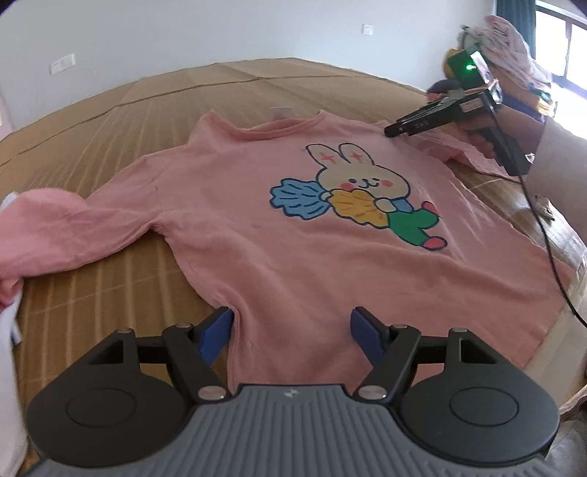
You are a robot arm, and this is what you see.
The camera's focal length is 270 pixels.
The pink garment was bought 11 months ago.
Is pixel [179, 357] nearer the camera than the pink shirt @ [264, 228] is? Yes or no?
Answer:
Yes
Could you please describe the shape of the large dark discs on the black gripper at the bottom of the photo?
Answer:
They are round.
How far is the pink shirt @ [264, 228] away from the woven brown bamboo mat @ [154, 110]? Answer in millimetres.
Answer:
~512 mm
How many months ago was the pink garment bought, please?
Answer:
It was bought 11 months ago.
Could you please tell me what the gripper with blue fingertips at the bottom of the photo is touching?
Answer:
Pink fabric
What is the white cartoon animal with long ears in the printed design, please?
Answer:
A rabbit
